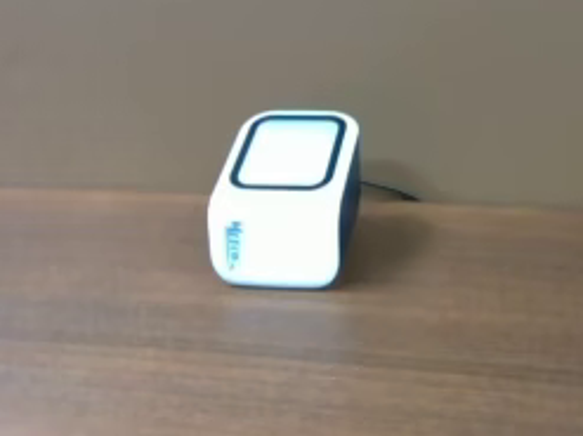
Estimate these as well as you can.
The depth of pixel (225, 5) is 621 millimetres.
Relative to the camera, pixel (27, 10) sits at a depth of 678 millimetres.
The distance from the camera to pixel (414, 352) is 443 millimetres.
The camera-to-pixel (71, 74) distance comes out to 691 millimetres.
